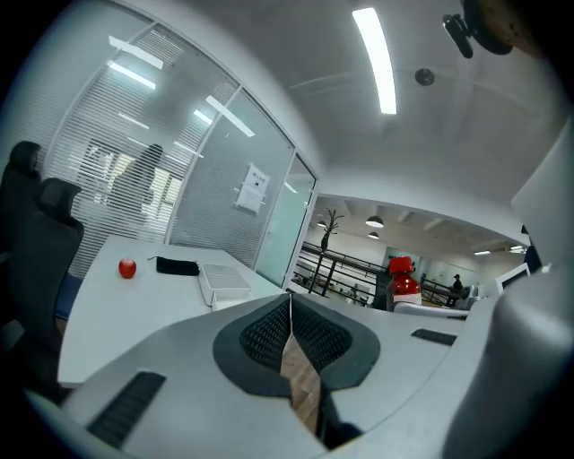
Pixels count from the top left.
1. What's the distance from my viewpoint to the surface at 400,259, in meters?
0.14
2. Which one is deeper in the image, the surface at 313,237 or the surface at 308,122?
surface at 313,237
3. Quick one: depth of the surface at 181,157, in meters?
0.78
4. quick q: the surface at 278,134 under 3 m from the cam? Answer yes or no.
Yes.
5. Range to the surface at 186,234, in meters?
0.96
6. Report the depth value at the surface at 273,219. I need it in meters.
1.76
